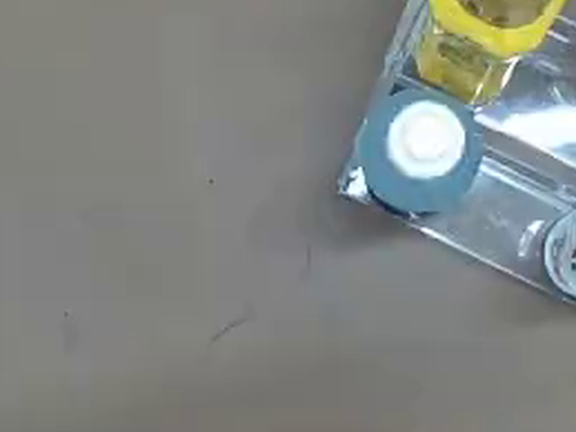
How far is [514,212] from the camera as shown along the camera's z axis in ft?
2.12

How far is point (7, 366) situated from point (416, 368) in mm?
322

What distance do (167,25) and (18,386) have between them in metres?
0.30

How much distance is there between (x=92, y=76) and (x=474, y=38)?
37.1 cm

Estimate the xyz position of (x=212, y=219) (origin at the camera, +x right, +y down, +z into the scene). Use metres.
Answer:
(-0.058, 0.003, 0.674)

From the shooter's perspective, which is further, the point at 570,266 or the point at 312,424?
the point at 312,424

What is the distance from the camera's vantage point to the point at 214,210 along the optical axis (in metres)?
0.67

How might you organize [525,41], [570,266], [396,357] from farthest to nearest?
1. [396,357]
2. [570,266]
3. [525,41]

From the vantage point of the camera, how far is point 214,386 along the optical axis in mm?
671

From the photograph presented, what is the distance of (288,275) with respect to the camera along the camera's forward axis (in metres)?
0.67

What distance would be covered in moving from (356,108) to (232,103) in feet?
0.32

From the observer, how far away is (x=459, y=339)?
2.143 feet

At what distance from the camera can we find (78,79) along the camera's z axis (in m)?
0.69

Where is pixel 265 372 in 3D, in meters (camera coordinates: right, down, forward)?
(-0.017, 0.122, 0.667)

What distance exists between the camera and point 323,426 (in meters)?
0.66

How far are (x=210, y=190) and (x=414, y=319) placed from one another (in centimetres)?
18.7

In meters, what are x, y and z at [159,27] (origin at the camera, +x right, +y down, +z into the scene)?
(-0.098, -0.144, 0.682)

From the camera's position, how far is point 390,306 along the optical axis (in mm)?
659

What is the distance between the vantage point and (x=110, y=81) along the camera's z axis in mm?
685

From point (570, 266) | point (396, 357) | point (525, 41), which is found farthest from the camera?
point (396, 357)

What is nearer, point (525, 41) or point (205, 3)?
point (525, 41)

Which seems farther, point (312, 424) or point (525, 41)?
point (312, 424)

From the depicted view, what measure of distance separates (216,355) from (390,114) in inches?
11.57
